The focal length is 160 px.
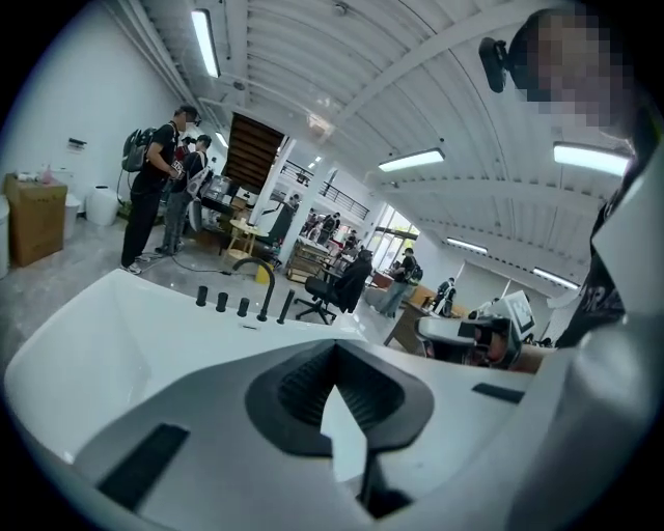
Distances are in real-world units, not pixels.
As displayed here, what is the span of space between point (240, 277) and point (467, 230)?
4.72 m

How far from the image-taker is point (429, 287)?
4.85 meters

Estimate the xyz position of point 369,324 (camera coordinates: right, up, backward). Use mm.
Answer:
(608, -1030, -2520)

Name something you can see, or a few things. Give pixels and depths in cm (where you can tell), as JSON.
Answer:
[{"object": "tub", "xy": [115, 323]}, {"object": "faucet", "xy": [272, 284], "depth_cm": 66.2}]

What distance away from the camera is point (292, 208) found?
3.20m

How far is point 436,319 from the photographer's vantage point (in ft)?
0.56

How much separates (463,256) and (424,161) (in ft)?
13.62

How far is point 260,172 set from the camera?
3.47m

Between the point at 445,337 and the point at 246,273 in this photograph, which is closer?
the point at 445,337

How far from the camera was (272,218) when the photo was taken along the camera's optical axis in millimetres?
3081

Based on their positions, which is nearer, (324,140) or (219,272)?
(219,272)

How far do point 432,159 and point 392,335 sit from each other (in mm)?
2278

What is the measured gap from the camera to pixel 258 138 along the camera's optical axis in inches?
106.13

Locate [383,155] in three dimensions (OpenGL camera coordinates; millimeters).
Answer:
(843, 1857, -2301)

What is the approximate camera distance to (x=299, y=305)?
80.00 inches

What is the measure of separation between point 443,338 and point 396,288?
3.17 metres

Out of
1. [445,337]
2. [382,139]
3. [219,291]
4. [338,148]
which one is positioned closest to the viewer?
[445,337]

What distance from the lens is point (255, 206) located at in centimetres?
270.7
